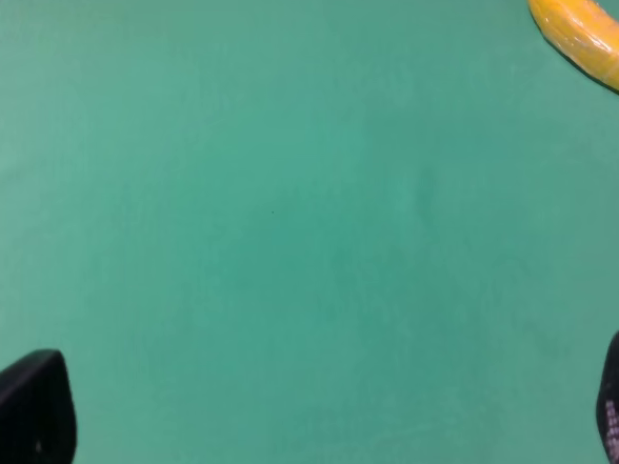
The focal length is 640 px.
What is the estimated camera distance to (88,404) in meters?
0.335

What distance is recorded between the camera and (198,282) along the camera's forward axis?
14.65 inches

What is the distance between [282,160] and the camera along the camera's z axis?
0.417 metres

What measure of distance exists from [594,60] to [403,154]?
153 mm

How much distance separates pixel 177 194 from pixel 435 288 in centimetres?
16.9

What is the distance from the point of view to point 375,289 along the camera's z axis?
1.216 feet

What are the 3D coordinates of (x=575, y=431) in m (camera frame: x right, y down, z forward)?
(0.136, 0.102, 0.333)

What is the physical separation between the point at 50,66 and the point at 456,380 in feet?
1.136

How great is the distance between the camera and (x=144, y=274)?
14.74 inches

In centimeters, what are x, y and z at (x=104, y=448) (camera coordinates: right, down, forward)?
(-10.3, 10.9, 32.4)

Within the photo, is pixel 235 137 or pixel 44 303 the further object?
pixel 235 137

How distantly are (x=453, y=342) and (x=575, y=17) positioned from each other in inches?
10.00

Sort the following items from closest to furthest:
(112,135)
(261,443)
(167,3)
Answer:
1. (261,443)
2. (112,135)
3. (167,3)

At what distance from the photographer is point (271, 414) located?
0.335m

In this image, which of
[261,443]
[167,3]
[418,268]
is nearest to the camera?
[261,443]

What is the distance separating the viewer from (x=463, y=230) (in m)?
0.391

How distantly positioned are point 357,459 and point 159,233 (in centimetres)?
17.4

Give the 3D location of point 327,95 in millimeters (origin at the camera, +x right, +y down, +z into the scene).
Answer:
(13, -95, 445)

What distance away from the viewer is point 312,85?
0.450 meters

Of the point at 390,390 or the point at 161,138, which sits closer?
the point at 390,390

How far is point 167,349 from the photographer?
351mm

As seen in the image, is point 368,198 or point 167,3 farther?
point 167,3

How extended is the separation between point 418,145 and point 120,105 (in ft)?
0.669
